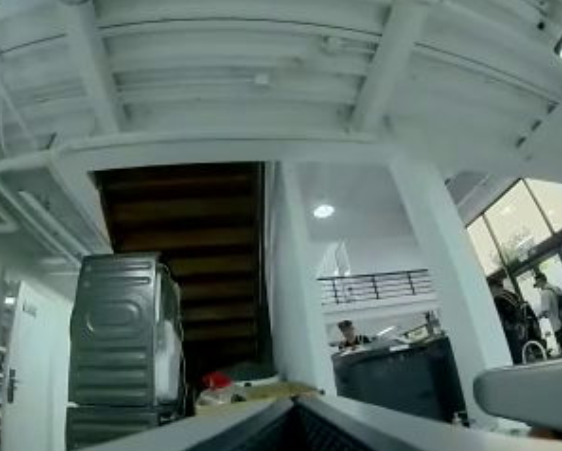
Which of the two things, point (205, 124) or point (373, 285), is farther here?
point (373, 285)

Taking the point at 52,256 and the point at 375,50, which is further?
the point at 52,256

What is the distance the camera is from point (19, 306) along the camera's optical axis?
2.110 metres

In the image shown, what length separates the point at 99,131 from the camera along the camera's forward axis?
1.629 meters

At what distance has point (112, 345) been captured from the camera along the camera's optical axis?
1226mm

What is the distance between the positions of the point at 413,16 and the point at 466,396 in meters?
2.036

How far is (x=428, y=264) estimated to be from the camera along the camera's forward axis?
5.431 ft

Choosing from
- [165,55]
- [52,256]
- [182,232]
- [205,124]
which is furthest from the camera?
[52,256]

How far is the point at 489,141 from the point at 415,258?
12.926 ft

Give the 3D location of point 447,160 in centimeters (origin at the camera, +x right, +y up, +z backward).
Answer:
(127.3, 52.6, -202.0)

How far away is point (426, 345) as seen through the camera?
4.796 feet

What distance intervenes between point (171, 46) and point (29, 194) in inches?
57.48

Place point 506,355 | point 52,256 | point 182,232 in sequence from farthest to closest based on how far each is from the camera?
point 52,256 → point 182,232 → point 506,355

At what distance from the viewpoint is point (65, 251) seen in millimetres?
2399

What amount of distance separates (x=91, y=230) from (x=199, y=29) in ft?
6.361

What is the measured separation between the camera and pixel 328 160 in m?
2.009

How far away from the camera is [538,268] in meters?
4.835

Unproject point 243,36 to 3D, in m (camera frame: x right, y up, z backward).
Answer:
(-0.205, 1.041, -1.445)

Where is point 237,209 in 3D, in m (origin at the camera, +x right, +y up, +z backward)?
(-0.342, 0.130, -2.240)

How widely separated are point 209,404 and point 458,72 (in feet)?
8.278

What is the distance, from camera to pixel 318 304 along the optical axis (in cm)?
145.0

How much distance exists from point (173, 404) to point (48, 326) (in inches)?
92.92
